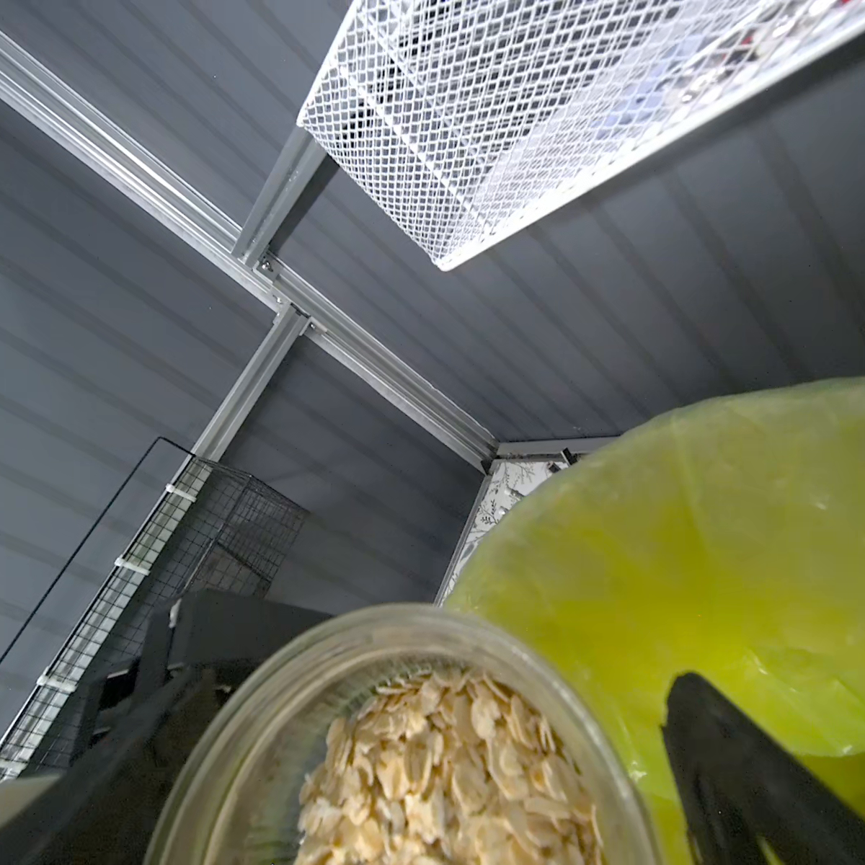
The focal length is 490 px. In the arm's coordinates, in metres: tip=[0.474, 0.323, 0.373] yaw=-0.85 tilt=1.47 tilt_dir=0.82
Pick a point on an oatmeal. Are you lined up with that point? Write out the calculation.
Oatmeal: at (449, 765)
Going straight down, the gripper lands at: (447, 701)
Offset right in the picture ≈ -0.007 m
Offset up in the picture ≈ -0.005 m
Picture right, in the arm's axes = (cos(yaw), sin(yaw)) = (cos(-0.85), sin(-0.85)) = (0.660, -0.751)
Picture up, in the arm's axes = (-sin(yaw), cos(yaw)) = (0.751, 0.660)
Move = offset right × picture right + offset up × picture up = -0.007 × (0.660, -0.751) + (-0.005) × (0.751, 0.660) = (-0.008, 0.002) m
Goal = tip + move = (0.474, 0.323) + (-0.008, 0.002) = (0.466, 0.325) m
Length of the move = √((-0.008)² + 0.002²) = 0.008 m
Lined up (within 0.02 m)? 0.008 < 0.02, so yes
